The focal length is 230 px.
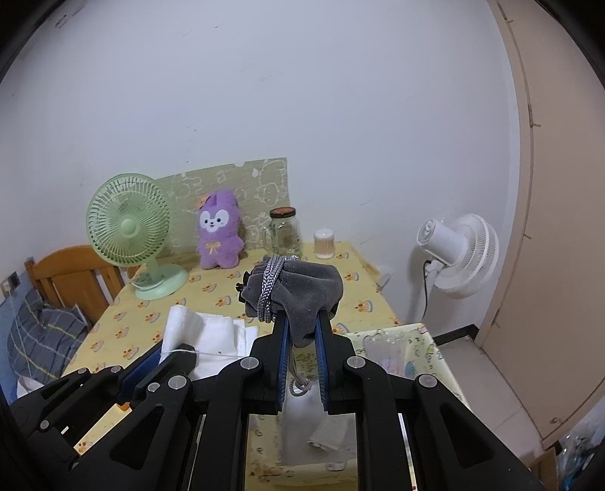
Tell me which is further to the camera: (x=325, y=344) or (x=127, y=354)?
(x=127, y=354)

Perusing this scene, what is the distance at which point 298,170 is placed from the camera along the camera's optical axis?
658 mm

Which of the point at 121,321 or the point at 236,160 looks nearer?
the point at 121,321

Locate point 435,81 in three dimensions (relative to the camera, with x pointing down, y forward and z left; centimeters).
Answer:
(-62.4, 53.4, -47.3)

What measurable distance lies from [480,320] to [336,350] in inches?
57.90

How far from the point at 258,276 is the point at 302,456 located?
230 mm

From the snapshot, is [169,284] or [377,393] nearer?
[377,393]

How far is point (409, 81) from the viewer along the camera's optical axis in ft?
1.773

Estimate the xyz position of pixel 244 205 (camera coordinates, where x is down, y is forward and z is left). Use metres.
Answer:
(-0.164, 0.688, 0.172)

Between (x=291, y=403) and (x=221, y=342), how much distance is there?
0.184 meters

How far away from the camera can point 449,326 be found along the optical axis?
1.054 m

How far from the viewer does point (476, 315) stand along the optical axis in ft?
3.443

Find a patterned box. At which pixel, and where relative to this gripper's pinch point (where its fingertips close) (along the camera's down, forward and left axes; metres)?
(397, 355), offset (0.077, 0.112, -0.113)

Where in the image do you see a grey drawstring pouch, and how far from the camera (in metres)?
(302,283), 0.123 metres

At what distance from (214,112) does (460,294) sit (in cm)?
92.4

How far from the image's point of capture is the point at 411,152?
2.143 ft

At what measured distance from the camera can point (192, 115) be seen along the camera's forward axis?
1.782ft

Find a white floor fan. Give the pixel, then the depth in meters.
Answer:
[457, 253], 0.604 meters

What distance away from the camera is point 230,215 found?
0.621m

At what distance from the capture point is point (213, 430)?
1.83 inches
